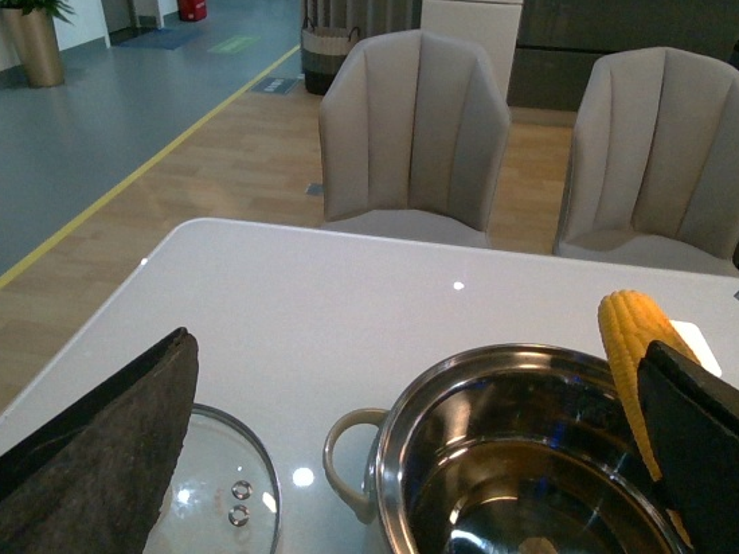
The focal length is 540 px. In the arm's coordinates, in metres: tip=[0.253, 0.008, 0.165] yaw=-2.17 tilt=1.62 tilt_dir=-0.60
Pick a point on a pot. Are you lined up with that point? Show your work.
Pot: pixel (401, 445)
Where the gripper would land if lowered vertically: below the picture
Error right in the picture ~ 0.021 m
Error up in the picture ~ 0.174 m
Picture right, in the arm's axes = (cos(yaw), sin(yaw)) = (cos(-2.17), sin(-2.17)) = (-0.564, -0.826)
Picture up, in the arm's axes = (-sin(yaw), cos(yaw)) = (0.826, -0.564)
Move = error right * picture right + error up * picture up = 0.021 * (-0.564, -0.826) + 0.174 * (0.826, -0.564) = (0.132, -0.115) m
Goal = tip + move = (0.253, 0.008) + (0.132, -0.115) = (0.385, -0.107) m
Length of the move = sqrt(0.132**2 + (-0.115)**2) = 0.175 m
Lined up (within 0.02 m)? 0.175 >= 0.02, so no
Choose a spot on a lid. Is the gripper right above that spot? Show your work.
Lid: pixel (214, 500)
Where the gripper would land if lowered vertically: below the picture
Error right in the picture ~ -0.128 m
Error up in the picture ~ 0.225 m
Picture right, in the arm's axes = (cos(yaw), sin(yaw)) = (cos(-2.17), sin(-2.17)) = (-0.564, -0.826)
Picture up, in the arm's axes = (-sin(yaw), cos(yaw)) = (0.826, -0.564)
Move = error right * picture right + error up * picture up = -0.128 * (-0.564, -0.826) + 0.225 * (0.826, -0.564) = (0.258, -0.021) m
Goal = tip + move = (0.253, 0.008) + (0.258, -0.021) = (0.511, -0.013) m
Length of the move = sqrt(0.258**2 + (-0.021)**2) = 0.259 m
Lined up (within 0.02 m)? 0.259 >= 0.02, so no
